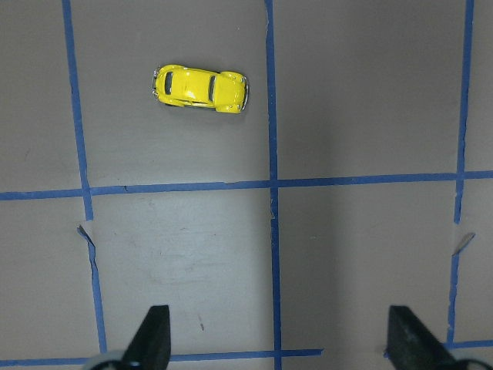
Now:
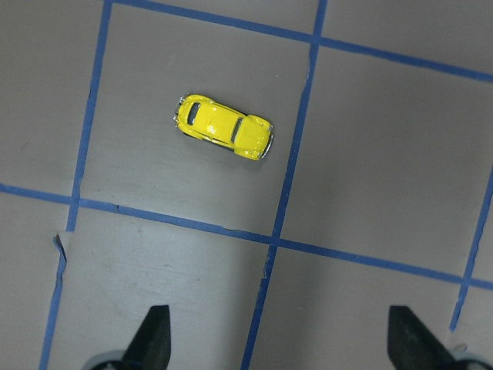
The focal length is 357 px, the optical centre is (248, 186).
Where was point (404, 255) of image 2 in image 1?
[396, 167]
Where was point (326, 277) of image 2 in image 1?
[329, 204]
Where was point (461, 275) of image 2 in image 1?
[455, 171]
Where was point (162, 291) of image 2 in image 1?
[185, 253]
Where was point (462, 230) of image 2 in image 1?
[446, 129]
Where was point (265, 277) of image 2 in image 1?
[273, 217]
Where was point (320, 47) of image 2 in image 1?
out of view
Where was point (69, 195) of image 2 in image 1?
[80, 187]
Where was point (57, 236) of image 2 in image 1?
[80, 226]
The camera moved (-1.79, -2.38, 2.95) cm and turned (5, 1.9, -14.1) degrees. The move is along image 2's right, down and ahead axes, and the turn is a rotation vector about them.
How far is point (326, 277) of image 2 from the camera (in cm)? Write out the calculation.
Match in image 1: (329, 204)
Lens distortion: small
Corrected for the turn = (329, 204) rotated by (-5, -1.9, 14.1) degrees = (307, 253)
Shift in y = 253 - 277 = -24 px
Pixels from centre = 253 - 186 = 67 px
Depth = (focal length * move down - pixels from centre * move ahead) / shift = (357 * (-2.38) - 67 * 2.95) / (-24) = (-849.66 - 197.65) / (-24) = -1047.31 / (-24) = 43.6 cm
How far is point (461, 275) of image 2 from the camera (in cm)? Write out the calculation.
Match in image 1: (455, 171)
Lens distortion: small
Corrected for the turn = (455, 171) rotated by (-5, -1.9, 14.1) degrees = (434, 251)
Shift in x = 434 - 461 = -27 px
Pixels from centre = 434 - 248 = 186 px
Depth = (focal length * move right - pixels from centre * move ahead) / shift = (357 * (-1.79) - 186 * 2.95) / (-27) = (-639.03 - 548.7) / (-27) = -1187.73 / (-27) = 44.0 cm
